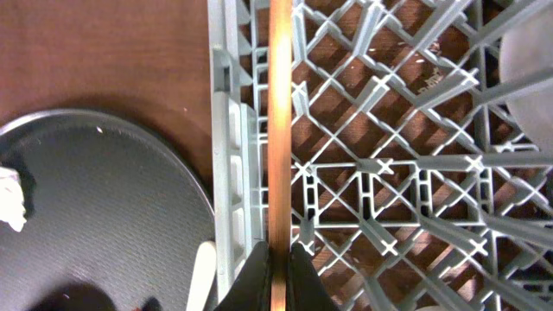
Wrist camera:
Relative to the camera, the spot at pixel [36, 132] sits at a depth of 32 centimetres.
The depth of the spot at pixel [41, 193] is 32 centimetres.
The camera sees the spot at pixel [358, 123] at a depth of 26 centimetres.
The spot at pixel [513, 189] is at a depth of 24 centimetres.
The estimated depth of the spot at pixel [130, 231] from the camera is 30 centimetres.
The distance from the camera to the spot at pixel [22, 214] comes out to 32 centimetres.
